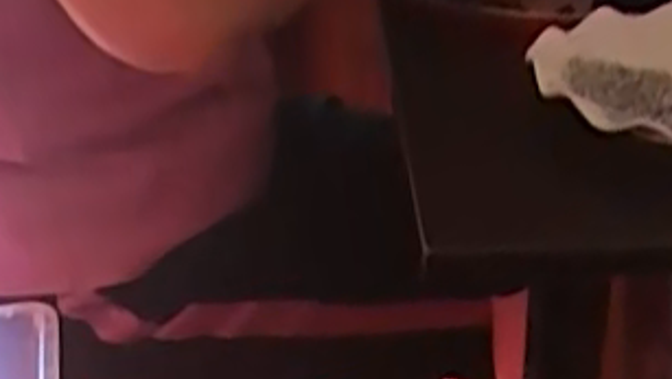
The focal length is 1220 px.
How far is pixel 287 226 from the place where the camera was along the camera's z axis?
4.366ft

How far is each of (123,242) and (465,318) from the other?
11.32 inches

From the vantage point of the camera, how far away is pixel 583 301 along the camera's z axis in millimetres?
572

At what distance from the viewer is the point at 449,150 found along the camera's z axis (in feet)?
2.681

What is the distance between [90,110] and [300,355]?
24.1 cm

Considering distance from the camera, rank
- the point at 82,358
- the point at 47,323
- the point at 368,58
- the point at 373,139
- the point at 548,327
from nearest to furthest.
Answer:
1. the point at 548,327
2. the point at 47,323
3. the point at 82,358
4. the point at 368,58
5. the point at 373,139

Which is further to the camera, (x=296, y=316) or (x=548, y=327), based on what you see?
(x=296, y=316)

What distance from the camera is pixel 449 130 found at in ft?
2.664

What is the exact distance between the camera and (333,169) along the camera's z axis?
1234 millimetres

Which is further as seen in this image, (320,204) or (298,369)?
(320,204)

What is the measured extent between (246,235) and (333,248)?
115 millimetres

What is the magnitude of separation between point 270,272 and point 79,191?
588 mm

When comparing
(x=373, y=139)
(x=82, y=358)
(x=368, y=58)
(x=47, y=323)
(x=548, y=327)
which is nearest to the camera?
(x=548, y=327)

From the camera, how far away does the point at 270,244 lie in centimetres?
136.4

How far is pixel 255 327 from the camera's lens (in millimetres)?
877

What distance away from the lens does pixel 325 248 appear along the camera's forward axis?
1.396 metres

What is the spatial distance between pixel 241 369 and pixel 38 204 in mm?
187

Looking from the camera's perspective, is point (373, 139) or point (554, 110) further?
point (373, 139)

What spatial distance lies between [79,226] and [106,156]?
0.283ft

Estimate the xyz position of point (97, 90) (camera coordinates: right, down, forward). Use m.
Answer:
(-0.154, -0.064, 0.799)

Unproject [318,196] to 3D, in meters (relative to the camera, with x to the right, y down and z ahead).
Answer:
(-0.018, 0.007, 1.282)

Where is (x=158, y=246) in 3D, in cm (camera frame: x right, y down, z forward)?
(-12.4, 4.0, 86.0)

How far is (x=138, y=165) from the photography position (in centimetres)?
82.8
